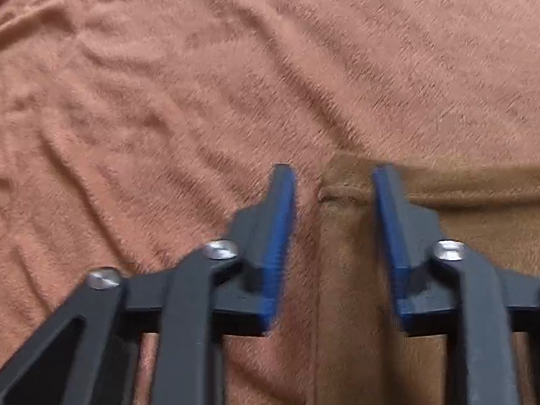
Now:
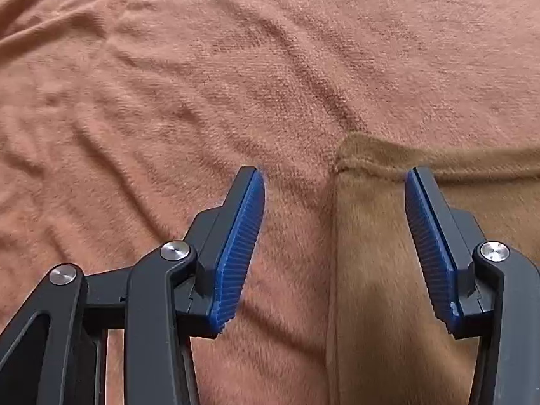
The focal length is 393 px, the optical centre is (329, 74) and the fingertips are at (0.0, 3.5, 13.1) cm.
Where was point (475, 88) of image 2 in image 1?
[490, 88]
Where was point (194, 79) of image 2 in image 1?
[164, 80]
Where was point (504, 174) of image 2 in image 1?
[523, 197]
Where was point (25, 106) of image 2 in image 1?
out of view
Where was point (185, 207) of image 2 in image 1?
[152, 231]
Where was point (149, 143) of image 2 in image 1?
[114, 155]
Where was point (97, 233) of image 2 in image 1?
[62, 256]
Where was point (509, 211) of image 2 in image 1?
[528, 242]
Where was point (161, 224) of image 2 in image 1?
[126, 249]
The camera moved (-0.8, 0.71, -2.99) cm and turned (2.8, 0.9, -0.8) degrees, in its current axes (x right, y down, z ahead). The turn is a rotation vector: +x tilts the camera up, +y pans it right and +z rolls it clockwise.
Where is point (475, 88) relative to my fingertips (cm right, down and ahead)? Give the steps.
In image 1: (490, 88)
Lens distortion: small
Corrected for the turn = (490, 88) rotated by (-2.8, -0.9, 0.8) degrees = (483, 109)
Parallax in y = 109 - 88 = 21 px
Pixels from centre = 109 - 74 = 35 px
Depth = (focal length × move down - pixels from centre × move ahead) / parallax = (393 × 0.71 - 35 × (-2.99)) / 21 = (279.03 - (-104.65)) / 21 = 383.68 / 21 = 18.3 cm
Right of the camera ≈ 7.2 cm
Down from the camera ≈ 0.7 cm
Offset = (right, down, depth) - fingertips = (7.2, 0.7, 18.3) - (0.0, 3.5, 13.1) = (7.2, -2.8, 5.2) cm
Would the fingertips close on that exact spot? no
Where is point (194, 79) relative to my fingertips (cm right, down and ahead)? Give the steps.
In image 1: (164, 80)
Lens distortion: too large to triangulate
Depth ≈ 19.7 cm
Right of the camera ≈ -7.0 cm
Down from the camera ≈ 0.3 cm
Offset = (right, down, depth) - fingertips = (-7.0, 0.3, 19.7) - (0.0, 3.5, 13.1) = (-7.0, -3.2, 6.6) cm
Would the fingertips close on that exact spot? no
